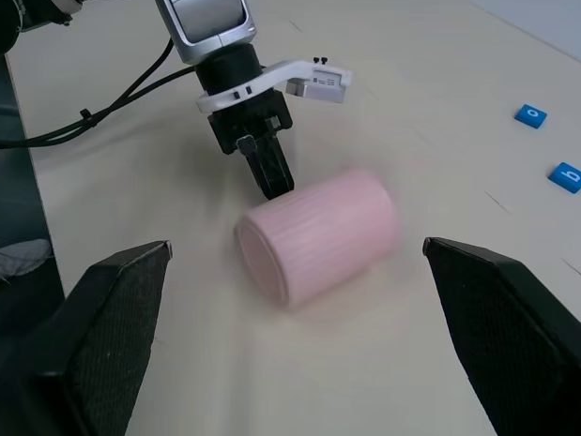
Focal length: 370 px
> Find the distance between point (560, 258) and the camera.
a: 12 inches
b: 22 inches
a: 12 inches
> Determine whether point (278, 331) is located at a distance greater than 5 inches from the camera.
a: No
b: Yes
b: Yes
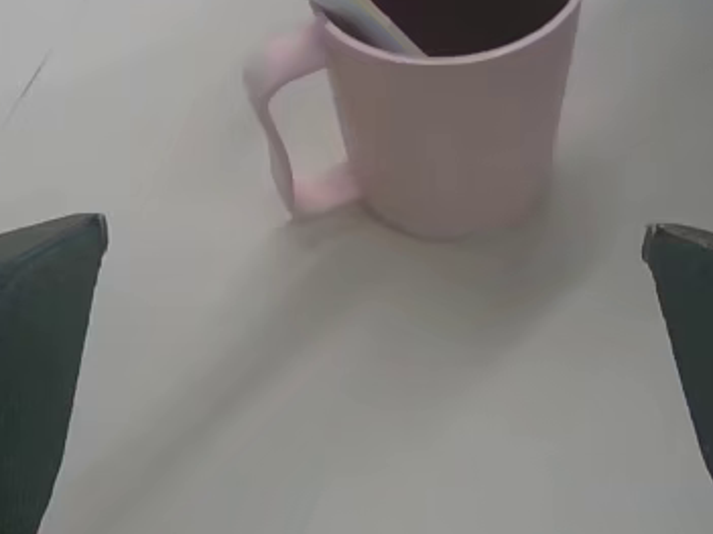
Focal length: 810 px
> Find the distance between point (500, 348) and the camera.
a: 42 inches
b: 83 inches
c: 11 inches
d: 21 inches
c: 11 inches
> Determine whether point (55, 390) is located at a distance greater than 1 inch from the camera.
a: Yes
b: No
a: Yes
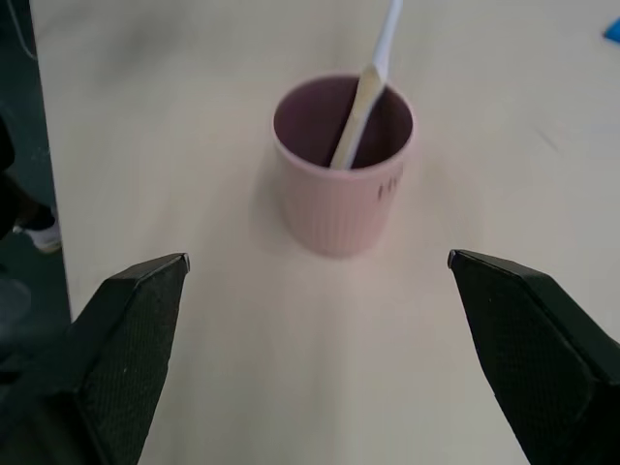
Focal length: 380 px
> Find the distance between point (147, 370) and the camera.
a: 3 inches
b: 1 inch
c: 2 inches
a: 3 inches
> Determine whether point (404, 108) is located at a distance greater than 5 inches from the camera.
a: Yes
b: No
a: Yes
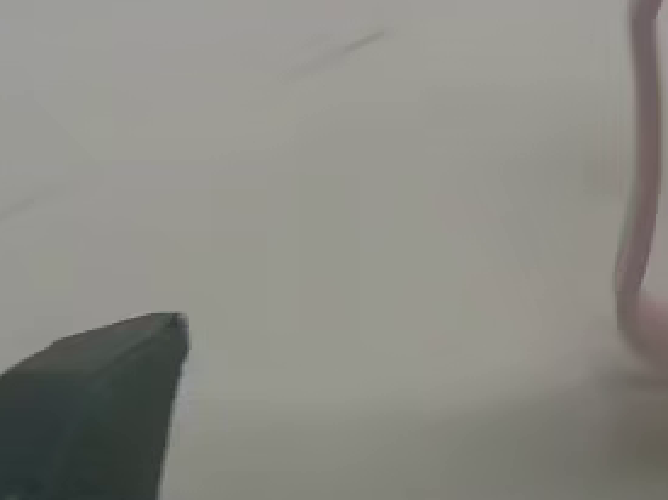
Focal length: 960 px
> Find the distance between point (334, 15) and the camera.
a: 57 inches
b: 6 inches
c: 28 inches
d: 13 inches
d: 13 inches
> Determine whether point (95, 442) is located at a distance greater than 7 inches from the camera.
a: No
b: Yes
a: No
